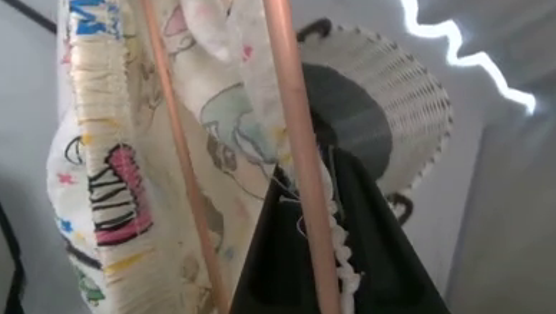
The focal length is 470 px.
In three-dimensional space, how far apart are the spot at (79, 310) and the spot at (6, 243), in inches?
12.7 in.

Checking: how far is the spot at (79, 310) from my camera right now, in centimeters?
95.3 cm.

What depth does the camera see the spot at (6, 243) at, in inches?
27.3 in.

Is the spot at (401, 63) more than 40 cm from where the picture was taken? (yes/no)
Yes.

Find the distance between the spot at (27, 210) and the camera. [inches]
37.1 in.

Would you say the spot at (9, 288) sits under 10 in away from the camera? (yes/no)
No.

